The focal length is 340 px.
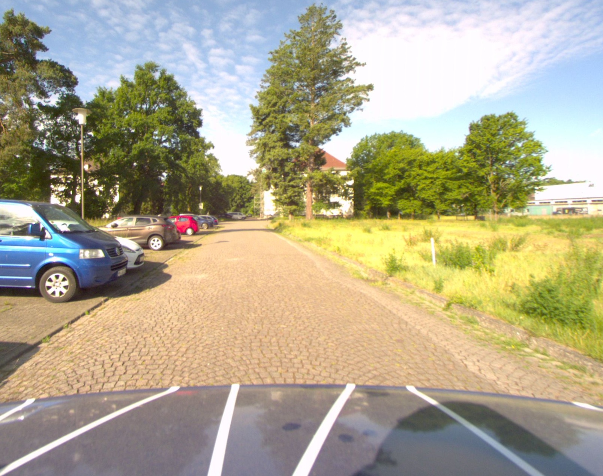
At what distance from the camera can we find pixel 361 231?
2796 centimetres

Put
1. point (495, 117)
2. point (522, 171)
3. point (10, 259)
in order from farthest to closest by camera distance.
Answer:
point (495, 117)
point (522, 171)
point (10, 259)

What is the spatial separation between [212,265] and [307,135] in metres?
35.3

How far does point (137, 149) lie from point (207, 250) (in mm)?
42819

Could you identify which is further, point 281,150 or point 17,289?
point 281,150

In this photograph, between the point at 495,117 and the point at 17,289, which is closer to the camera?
the point at 17,289

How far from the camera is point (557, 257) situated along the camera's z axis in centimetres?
1243

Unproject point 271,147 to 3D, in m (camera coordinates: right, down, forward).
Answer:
(-4.41, -12.43, 46.35)

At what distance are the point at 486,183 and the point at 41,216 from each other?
152ft

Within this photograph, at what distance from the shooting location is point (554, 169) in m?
38.9

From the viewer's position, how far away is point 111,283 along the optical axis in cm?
619

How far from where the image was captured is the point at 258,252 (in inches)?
572

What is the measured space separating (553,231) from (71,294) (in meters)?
27.4

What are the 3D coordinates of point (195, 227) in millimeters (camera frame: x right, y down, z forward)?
(-8005, -778, 24509)

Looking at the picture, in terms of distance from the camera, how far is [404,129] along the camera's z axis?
2815 inches

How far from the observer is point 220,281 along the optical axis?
27.7 feet

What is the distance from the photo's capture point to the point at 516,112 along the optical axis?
3897cm

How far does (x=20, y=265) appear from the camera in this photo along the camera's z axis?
5.37 m

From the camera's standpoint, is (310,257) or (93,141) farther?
(93,141)

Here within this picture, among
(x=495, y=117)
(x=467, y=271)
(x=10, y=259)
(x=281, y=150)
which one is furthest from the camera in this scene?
(x=281, y=150)

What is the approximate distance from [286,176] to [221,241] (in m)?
29.3

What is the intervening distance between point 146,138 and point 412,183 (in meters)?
38.9

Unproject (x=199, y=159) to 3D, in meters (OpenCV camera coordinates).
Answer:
(-16.81, -12.88, 53.12)
